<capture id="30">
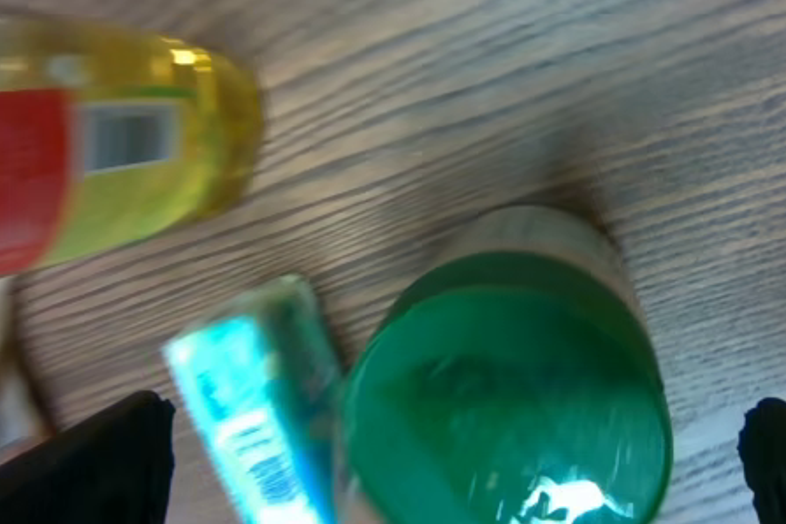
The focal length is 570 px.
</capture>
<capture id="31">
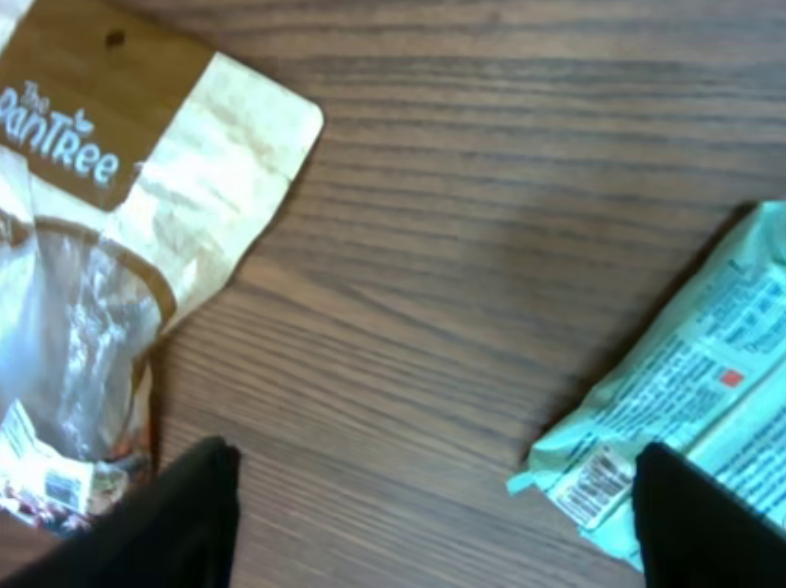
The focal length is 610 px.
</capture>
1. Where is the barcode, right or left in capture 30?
left
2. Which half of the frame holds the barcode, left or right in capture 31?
right
